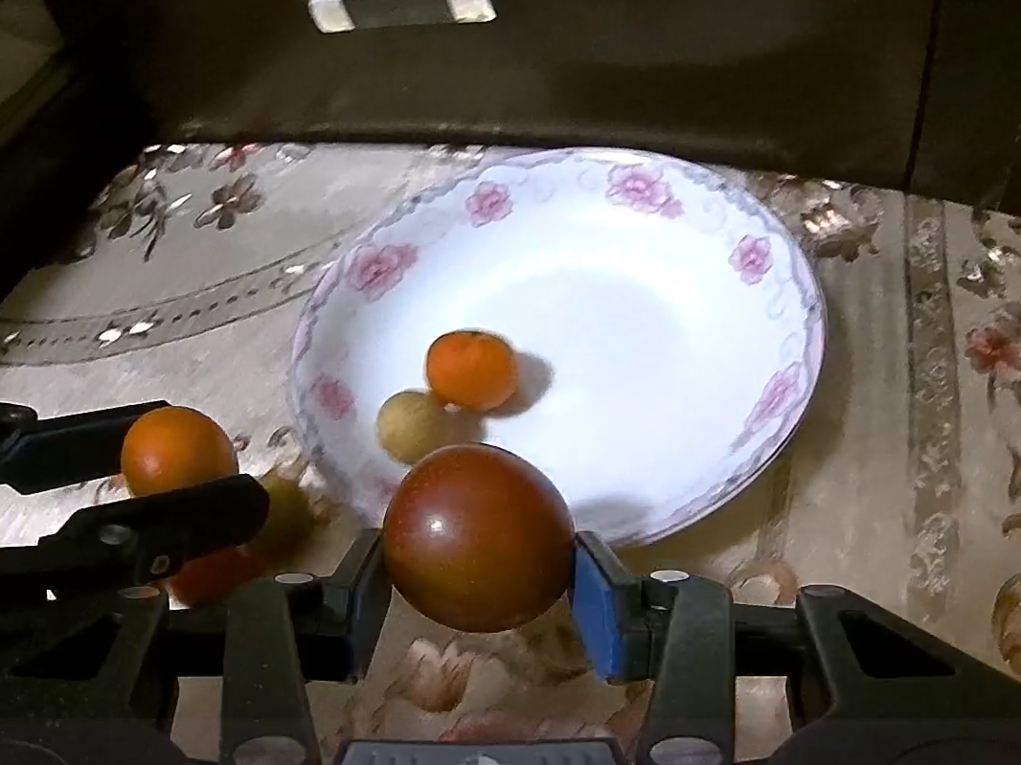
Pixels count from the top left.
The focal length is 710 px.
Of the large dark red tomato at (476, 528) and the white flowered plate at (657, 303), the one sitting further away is the white flowered plate.
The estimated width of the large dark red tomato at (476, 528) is 35 mm.
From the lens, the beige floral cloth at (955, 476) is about 191 mm away.
